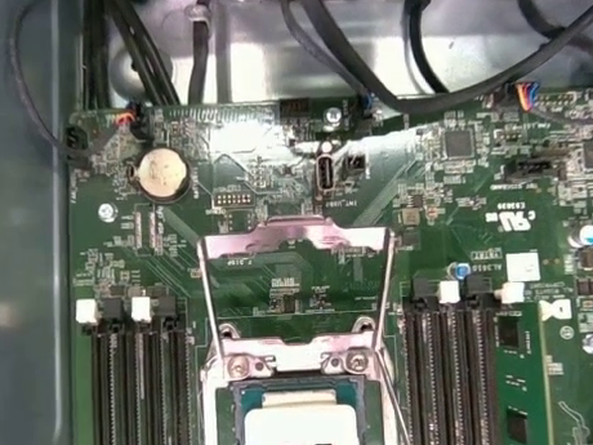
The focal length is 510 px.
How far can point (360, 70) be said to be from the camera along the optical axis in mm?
181

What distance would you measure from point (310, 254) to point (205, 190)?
50 mm

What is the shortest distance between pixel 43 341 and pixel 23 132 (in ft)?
0.249

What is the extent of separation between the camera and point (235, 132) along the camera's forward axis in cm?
21.6

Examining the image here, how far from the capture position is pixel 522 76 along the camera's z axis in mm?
216

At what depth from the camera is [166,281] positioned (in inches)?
8.05

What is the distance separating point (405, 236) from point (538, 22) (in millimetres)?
102

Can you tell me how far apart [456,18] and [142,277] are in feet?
0.595

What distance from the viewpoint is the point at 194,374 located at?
0.198 m

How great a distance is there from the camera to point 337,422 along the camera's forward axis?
0.190 metres

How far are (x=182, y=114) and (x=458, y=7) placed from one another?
0.135 m

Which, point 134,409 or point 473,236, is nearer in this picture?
point 134,409

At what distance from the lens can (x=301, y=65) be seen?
0.776ft

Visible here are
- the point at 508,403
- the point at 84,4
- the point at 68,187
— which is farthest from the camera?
the point at 84,4

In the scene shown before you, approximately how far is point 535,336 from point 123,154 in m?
0.173

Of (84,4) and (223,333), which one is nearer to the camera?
(223,333)

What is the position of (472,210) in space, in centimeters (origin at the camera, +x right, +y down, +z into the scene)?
(7.2, -0.5, 21.4)

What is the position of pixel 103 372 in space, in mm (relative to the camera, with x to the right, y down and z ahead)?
(-75, 58, 193)

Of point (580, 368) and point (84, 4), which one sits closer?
point (580, 368)

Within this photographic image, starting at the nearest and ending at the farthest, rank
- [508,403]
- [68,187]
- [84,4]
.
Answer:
[508,403]
[68,187]
[84,4]

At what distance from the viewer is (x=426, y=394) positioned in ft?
0.652

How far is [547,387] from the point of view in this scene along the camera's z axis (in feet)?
0.564

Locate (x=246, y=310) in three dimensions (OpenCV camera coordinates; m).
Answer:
(-0.020, 0.035, 0.204)
